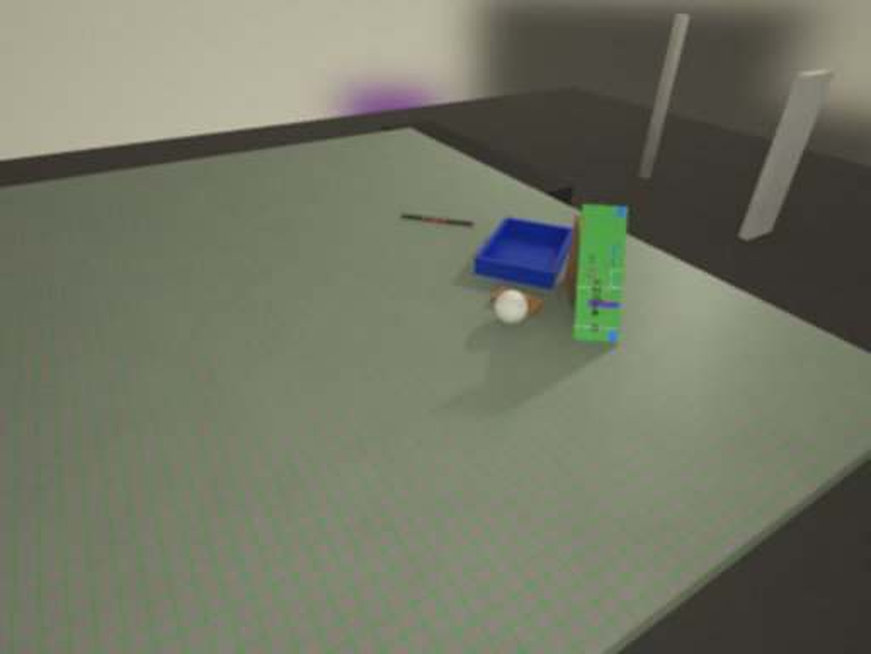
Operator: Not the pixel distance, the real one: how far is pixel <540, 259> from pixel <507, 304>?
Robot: 20.4 cm
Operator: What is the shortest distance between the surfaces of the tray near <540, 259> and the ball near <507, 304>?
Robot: 8.2 cm
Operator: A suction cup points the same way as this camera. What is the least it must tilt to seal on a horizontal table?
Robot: 55 degrees
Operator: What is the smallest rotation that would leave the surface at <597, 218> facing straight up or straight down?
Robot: 52 degrees
